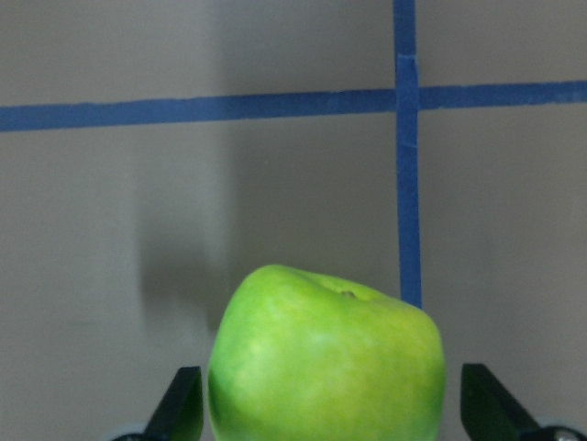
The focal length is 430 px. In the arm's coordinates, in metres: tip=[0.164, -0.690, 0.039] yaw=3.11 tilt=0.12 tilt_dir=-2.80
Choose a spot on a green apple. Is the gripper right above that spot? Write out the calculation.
Green apple: pixel (323, 357)
Spot straight below the gripper: (329, 374)
Error right in the image ≈ -0.004 m
Error up in the image ≈ 0.013 m
Image right, in the arm's axes = (cos(yaw), sin(yaw)) = (cos(3.11), sin(3.11)) = (-1.000, 0.032)
Image up, in the arm's axes = (-sin(yaw), cos(yaw)) = (-0.032, -1.000)
Move = error right * image right + error up * image up = -0.004 * (-1.000, 0.032) + 0.013 * (-0.032, -1.000) = (0.004, -0.013) m
Target = tip + move = (0.164, -0.690) + (0.004, -0.013) = (0.168, -0.703) m
Length of the move = sqrt(0.004^2 + (-0.013)^2) = 0.014 m
Lined up (within 0.02 m)? 0.014 < 0.02, so yes
